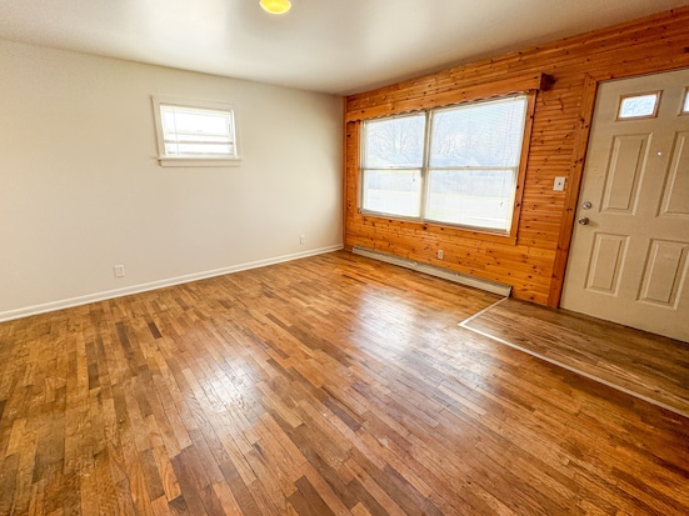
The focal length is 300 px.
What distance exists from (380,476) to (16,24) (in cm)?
413

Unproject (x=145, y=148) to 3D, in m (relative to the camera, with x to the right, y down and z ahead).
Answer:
(-2.35, -1.30, 3.35)

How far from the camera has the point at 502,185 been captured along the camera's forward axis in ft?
11.7

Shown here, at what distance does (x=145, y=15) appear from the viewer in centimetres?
219

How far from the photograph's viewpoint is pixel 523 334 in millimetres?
2863

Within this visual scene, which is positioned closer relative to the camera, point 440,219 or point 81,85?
point 81,85

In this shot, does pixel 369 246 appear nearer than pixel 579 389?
No

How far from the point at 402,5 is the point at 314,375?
2804 mm

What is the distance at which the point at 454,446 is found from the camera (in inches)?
67.0

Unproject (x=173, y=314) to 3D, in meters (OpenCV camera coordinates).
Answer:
(-1.80, 0.58, 3.06)

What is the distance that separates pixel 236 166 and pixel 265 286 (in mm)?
1756

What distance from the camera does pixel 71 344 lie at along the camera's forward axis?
248cm

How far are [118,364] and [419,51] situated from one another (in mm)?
3987

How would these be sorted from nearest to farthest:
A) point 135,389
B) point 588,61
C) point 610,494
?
1. point 610,494
2. point 135,389
3. point 588,61

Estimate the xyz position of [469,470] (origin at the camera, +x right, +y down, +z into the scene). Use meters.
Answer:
(0.60, 1.04, 1.58)

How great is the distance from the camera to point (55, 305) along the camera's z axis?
307cm

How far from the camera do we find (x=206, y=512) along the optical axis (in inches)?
51.7

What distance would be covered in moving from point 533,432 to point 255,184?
4.07 m

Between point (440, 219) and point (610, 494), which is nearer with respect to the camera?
point (610, 494)

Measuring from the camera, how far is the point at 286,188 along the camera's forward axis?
186 inches

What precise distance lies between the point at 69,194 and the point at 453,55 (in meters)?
4.35

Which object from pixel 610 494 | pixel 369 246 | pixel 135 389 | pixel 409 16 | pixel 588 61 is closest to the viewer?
pixel 610 494

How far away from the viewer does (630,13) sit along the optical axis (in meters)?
2.45
